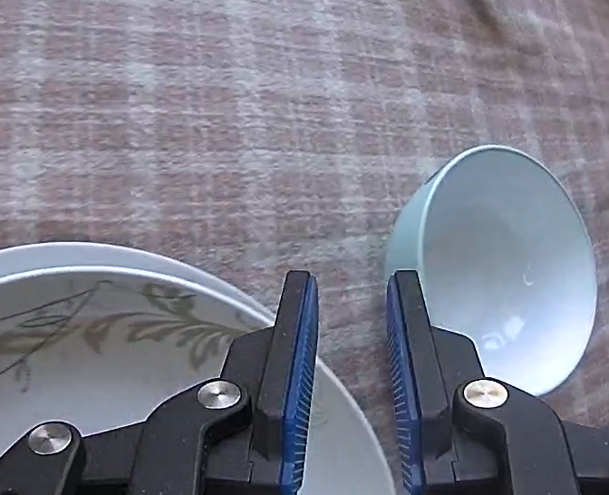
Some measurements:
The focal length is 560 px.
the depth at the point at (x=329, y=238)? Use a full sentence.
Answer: The estimated depth of the point at (x=329, y=238) from the camera is 24.7 centimeters.
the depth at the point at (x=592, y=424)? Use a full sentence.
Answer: The estimated depth of the point at (x=592, y=424) from the camera is 31.2 centimeters.
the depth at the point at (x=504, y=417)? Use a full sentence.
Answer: The estimated depth of the point at (x=504, y=417) from the camera is 7.6 centimeters.
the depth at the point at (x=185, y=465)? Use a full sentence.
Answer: The estimated depth of the point at (x=185, y=465) from the camera is 7.1 centimeters.
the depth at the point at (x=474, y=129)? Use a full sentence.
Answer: The estimated depth of the point at (x=474, y=129) from the camera is 30.5 centimeters.
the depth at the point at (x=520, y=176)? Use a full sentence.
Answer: The estimated depth of the point at (x=520, y=176) from the camera is 24.2 centimeters.
